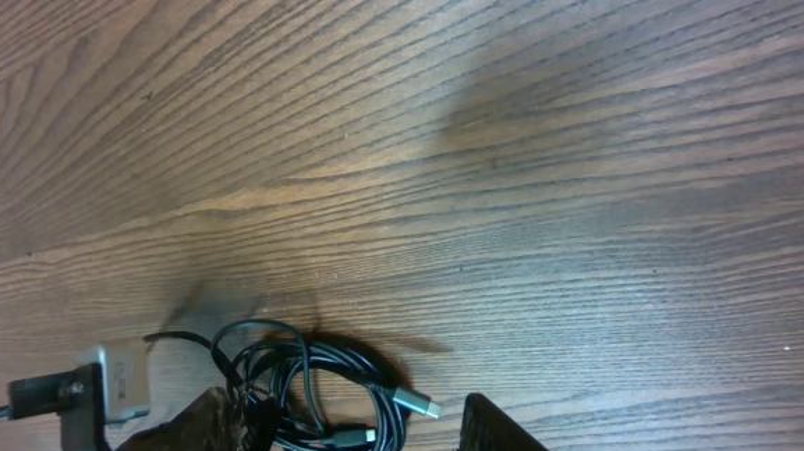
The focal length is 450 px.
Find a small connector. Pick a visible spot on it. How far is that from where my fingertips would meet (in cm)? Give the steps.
Where the fingertips would meet: pixel (354, 413), depth ≈ 9.5 cm
Small connector: pixel (407, 397), depth ≈ 29.2 cm
Ahead = object depth - fingertip depth = 29.2 - 9.5 = 19.7 cm
Right of the fingertips ≈ 3.4 cm
Down from the fingertips ≈ 6.2 cm
Total distance = √(ahead² + right² + down²) = √(19.7² + 3.4² + 6.2²) = 20.9 cm
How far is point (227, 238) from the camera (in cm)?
30.3
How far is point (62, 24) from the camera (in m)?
0.28
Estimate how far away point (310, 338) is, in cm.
31.3
